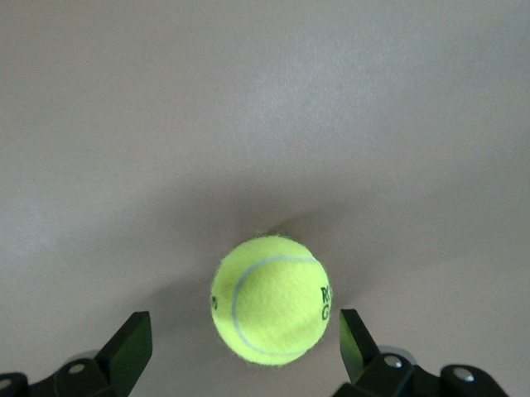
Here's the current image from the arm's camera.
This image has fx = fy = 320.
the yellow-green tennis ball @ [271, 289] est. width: 6.4 centimeters.
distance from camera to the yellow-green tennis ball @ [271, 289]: 15.7 centimeters.
